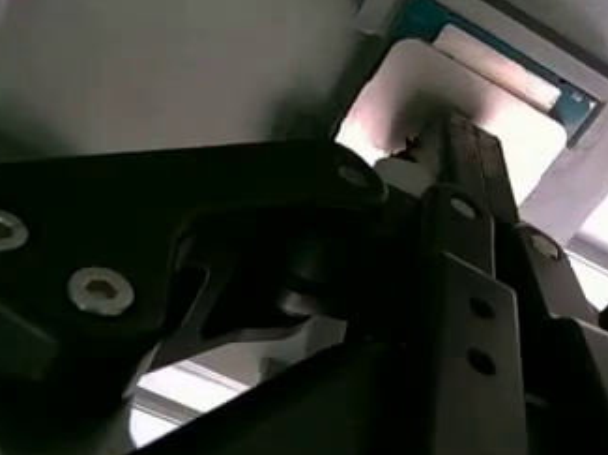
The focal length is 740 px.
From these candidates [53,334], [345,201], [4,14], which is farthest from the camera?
[4,14]

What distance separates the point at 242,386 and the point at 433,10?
13.9 cm

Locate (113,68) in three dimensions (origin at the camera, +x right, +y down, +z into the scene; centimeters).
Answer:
(-4.3, -3.6, 17.4)

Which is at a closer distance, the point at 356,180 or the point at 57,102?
the point at 356,180

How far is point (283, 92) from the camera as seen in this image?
171 millimetres

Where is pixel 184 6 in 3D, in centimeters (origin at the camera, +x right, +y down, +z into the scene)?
(-2.6, -4.8, 16.3)

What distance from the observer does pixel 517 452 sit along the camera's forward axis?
7.3 cm

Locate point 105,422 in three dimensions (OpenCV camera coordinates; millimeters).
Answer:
(-20, 20, 79)

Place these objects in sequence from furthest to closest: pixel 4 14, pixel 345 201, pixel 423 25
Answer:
1. pixel 4 14
2. pixel 423 25
3. pixel 345 201

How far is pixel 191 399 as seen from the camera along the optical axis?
24.3 cm

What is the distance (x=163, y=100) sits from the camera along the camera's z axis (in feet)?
0.581

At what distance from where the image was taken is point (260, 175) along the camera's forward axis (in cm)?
10.8

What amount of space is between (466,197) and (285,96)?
0.063 metres

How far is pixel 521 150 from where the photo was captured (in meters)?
0.153

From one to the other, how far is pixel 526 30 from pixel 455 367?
0.087 metres

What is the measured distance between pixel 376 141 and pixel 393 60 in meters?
0.019

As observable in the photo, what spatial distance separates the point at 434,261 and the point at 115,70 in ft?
0.341

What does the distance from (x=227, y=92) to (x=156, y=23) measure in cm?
2.1

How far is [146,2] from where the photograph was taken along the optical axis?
0.539 ft

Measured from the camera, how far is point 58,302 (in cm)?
7.6

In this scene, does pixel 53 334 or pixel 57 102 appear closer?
pixel 53 334

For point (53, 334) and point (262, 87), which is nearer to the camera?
point (53, 334)

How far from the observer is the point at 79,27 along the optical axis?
0.170 m
